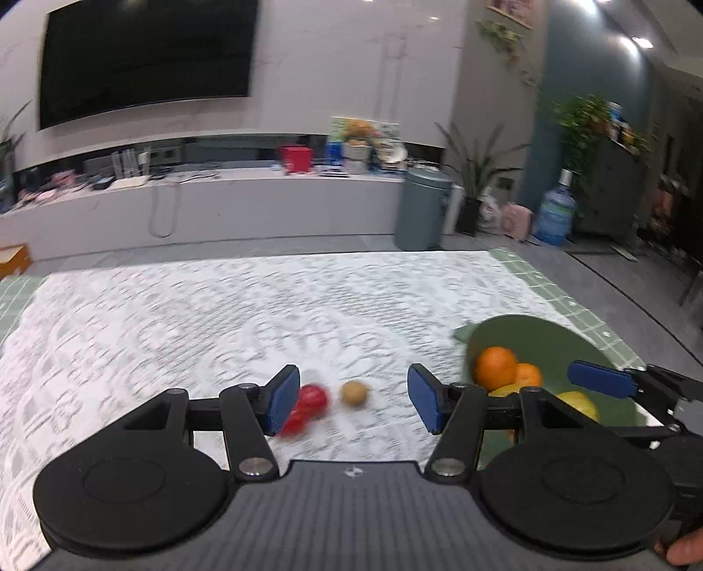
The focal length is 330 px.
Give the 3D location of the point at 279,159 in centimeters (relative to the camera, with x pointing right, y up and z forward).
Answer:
(-40.0, 73.0, 165.7)

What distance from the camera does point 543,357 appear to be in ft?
1.074

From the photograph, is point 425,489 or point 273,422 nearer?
point 425,489

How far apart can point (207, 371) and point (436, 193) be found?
138.6 centimetres

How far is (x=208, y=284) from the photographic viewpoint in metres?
0.453

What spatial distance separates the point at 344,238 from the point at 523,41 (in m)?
1.928

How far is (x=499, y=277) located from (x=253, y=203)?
121.6 cm

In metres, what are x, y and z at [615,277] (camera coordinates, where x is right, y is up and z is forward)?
(1.946, 0.118, 1.853)

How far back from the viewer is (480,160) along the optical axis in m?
1.931

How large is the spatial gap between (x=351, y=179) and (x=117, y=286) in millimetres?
1314

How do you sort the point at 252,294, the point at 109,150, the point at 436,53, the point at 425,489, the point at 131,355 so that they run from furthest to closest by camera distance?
the point at 436,53, the point at 109,150, the point at 252,294, the point at 131,355, the point at 425,489

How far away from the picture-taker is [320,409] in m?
0.280

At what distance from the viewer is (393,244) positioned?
67.00 inches

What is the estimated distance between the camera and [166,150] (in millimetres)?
1375

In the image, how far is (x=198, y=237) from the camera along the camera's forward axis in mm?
1444

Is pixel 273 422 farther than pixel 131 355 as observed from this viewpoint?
No

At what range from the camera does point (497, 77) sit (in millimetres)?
1679

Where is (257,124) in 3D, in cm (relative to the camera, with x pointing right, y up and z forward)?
(-49.2, 86.9, 148.5)

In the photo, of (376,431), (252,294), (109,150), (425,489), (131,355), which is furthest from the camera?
(109,150)

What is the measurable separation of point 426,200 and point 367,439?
1.386m

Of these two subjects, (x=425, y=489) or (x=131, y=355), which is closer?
(x=425, y=489)

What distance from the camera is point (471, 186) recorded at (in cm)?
188.1

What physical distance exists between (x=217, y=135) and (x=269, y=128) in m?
0.272
